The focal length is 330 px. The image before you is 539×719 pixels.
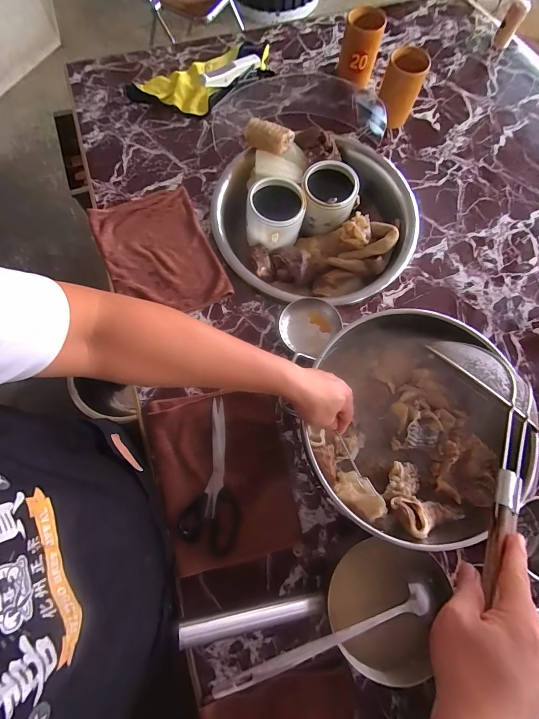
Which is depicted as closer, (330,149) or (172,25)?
(330,149)

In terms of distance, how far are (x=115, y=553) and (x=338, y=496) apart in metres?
0.325

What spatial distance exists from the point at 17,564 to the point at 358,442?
1.530ft

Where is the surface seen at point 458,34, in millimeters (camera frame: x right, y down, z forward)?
(527, -908, 928)

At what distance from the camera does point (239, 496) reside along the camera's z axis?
0.560m

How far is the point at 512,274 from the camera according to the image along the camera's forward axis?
2.334 feet

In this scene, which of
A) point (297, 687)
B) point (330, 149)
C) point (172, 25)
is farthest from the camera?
point (172, 25)

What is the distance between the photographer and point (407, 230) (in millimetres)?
742

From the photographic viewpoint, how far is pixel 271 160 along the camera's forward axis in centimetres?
74.0

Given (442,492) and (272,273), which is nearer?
(442,492)

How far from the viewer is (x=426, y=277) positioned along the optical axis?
0.702 meters

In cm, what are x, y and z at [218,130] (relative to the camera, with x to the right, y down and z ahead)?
(-12.1, -54.5, 78.9)

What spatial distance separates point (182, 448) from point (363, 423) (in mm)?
318

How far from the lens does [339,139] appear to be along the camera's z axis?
2.604 feet

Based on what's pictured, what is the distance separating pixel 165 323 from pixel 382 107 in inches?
30.15

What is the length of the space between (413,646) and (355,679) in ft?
0.357

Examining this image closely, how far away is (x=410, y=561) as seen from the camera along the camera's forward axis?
55.2 centimetres

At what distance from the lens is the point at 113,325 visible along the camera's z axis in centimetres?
30.5

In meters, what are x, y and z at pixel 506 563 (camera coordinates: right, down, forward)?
(0.211, 0.182, 0.296)

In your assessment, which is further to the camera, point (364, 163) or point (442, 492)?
point (364, 163)

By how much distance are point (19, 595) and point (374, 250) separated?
0.753 metres

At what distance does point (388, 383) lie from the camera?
1.960ft

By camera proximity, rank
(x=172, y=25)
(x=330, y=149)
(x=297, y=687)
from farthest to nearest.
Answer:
1. (x=172, y=25)
2. (x=330, y=149)
3. (x=297, y=687)
